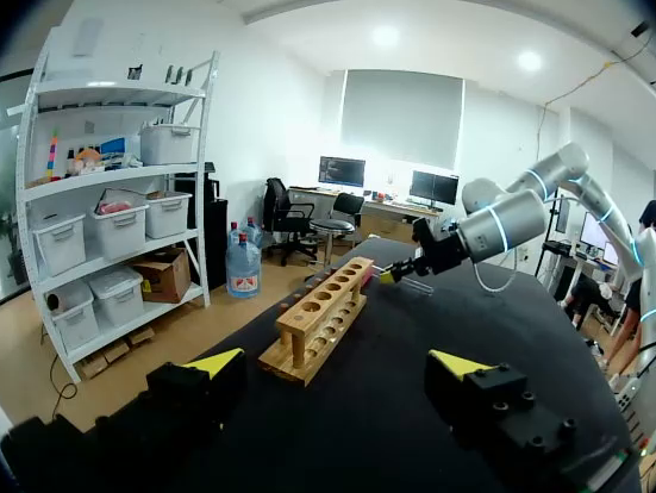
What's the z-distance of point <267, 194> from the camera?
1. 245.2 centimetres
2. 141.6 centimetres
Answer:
1
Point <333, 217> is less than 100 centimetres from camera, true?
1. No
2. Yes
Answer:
1
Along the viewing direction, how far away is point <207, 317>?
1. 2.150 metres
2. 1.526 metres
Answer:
2
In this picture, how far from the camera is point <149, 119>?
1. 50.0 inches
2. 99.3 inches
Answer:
1
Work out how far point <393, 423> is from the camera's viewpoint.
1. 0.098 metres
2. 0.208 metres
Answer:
2
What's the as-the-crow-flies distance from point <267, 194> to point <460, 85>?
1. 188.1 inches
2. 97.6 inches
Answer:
2
